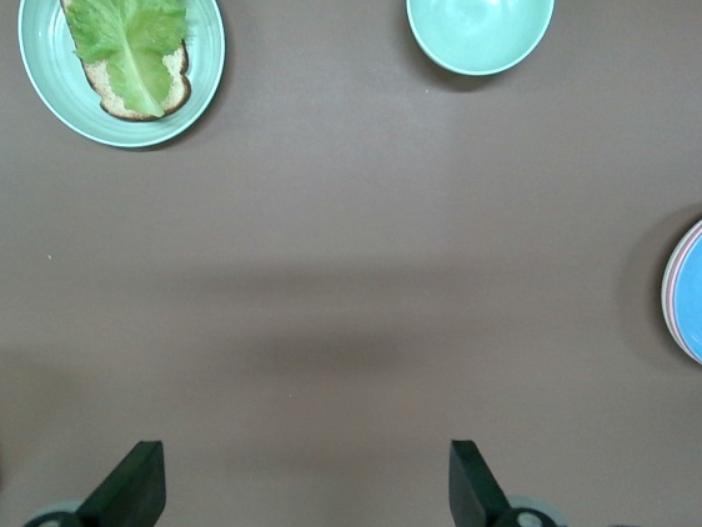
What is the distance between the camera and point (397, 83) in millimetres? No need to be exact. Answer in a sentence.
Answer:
Point (397, 83) appears at a camera distance of 501 mm.
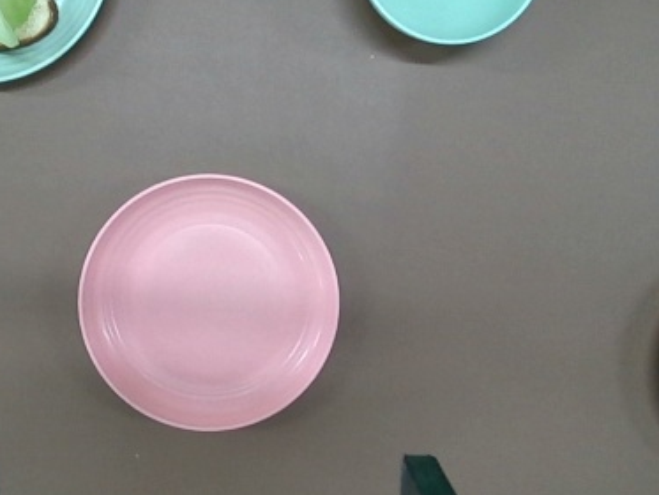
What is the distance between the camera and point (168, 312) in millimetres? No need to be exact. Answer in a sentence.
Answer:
Point (168, 312) appears at a camera distance of 535 mm.
